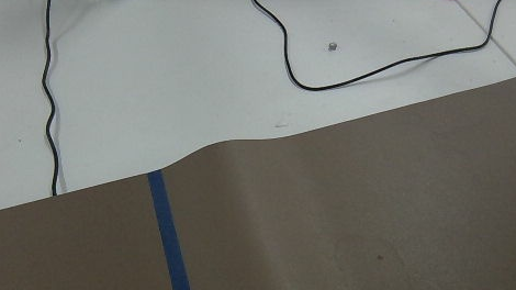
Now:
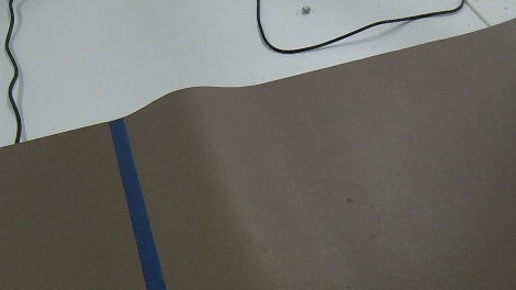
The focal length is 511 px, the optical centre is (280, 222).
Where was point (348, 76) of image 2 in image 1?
[377, 128]
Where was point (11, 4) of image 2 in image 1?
[48, 41]
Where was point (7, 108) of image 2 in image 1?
[44, 145]
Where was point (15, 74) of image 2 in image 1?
[52, 110]
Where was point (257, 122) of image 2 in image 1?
[289, 175]
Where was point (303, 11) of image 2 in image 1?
[330, 47]
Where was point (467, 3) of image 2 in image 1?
[492, 39]
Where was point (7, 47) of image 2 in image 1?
[44, 84]
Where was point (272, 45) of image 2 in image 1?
[300, 82]
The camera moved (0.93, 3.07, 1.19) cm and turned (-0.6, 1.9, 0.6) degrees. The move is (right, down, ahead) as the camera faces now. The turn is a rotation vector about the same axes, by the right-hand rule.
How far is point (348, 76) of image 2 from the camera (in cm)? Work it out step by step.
Same point in image 1: (377, 128)
Lens distortion: small
Corrected for the turn = (377, 128) rotated by (0.6, -1.9, -0.6) degrees = (359, 122)
Disparity in y = 122 − 76 = 46 px
Pixels from centre = 122 − 222 = -100 px
Depth = (focal length × move down − pixels from centre × move ahead) / disparity = (511 × 3.07 − (-100) × 1.19) / 46 = (1568.77 − (-119)) / 46 = 1687.77 / 46 = 36.7 cm
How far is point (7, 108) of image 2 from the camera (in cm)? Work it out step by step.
Same point in image 1: (44, 145)
Lens distortion: small
Corrected for the turn = (44, 145) rotated by (0.6, -1.9, -0.6) degrees = (22, 141)
Disparity in y = 141 − 108 = 33 px
Pixels from centre = 141 − 222 = -81 px
Depth = (focal length × move down − pixels from centre × move ahead) / disparity = (511 × 3.07 − (-81) × 1.19) / 33 = (1568.77 − (-96.39)) / 33 = 1665.16 / 33 = 50.5 cm
